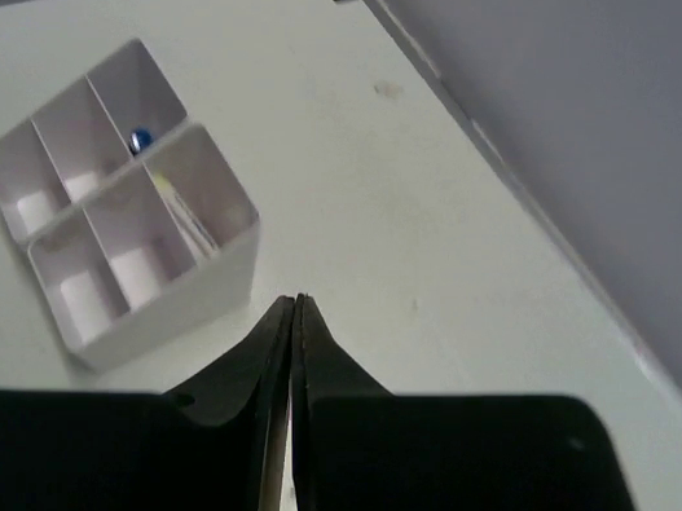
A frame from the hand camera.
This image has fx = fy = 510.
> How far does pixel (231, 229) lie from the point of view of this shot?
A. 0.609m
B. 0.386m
B.
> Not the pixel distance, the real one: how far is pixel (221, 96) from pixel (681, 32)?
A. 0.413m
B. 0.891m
A.
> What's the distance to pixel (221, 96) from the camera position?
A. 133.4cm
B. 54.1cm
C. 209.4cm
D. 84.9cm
B.
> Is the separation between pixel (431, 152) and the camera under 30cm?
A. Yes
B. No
B.
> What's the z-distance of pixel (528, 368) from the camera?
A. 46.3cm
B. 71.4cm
A.
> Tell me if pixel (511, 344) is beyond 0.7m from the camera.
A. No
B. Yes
A.
